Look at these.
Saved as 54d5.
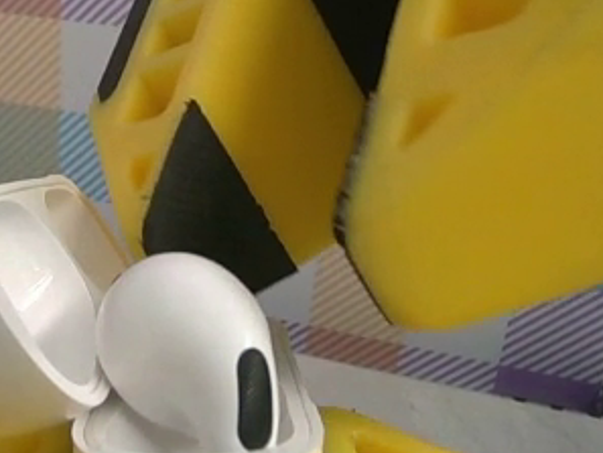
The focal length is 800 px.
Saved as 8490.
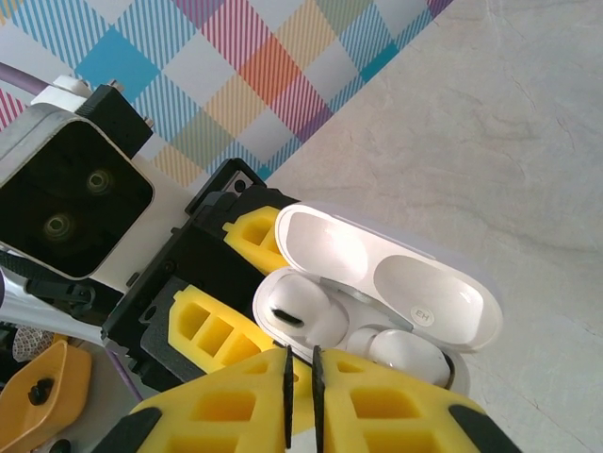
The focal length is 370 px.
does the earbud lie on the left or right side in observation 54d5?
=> left
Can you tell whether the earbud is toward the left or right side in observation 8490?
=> right
